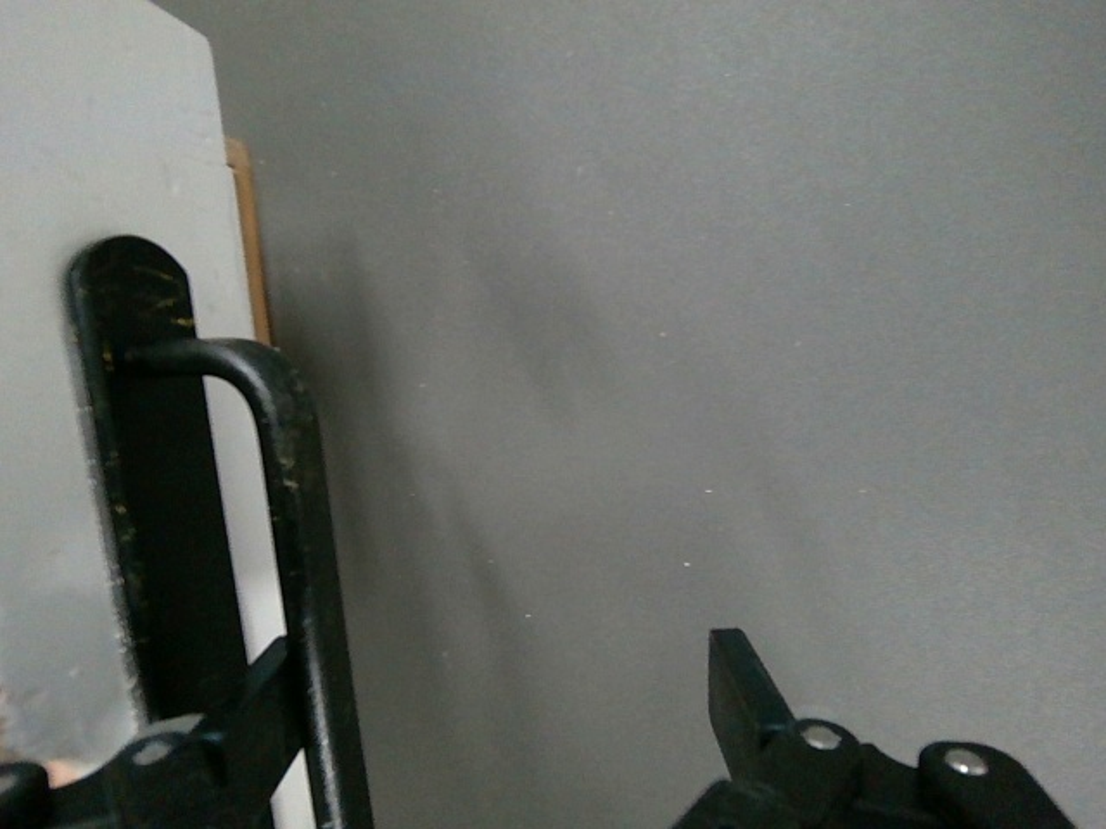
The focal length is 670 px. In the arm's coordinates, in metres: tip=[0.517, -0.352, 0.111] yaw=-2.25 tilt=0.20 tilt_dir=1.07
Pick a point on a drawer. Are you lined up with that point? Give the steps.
Drawer: at (104, 208)
Spot straight below the gripper: (590, 532)
Error right in the image ≈ -0.087 m
Error up in the image ≈ 0.113 m
Image right, in the arm's axes = (cos(yaw), sin(yaw)) = (cos(-2.25), sin(-2.25)) = (-0.628, -0.778)
Image up, in the arm's axes = (-sin(yaw), cos(yaw)) = (0.778, -0.628)
Move = error right × image right + error up × image up = -0.087 × (-0.628, -0.778) + 0.113 × (0.778, -0.628) = (0.143, -0.003) m
New position = tip + move = (0.517, -0.352) + (0.143, -0.003) = (0.660, -0.355) m
Length of the move = √(0.143² + (-0.003)²) = 0.143 m
Lined up (within 0.02 m)? 0.143 ≥ 0.02, so no
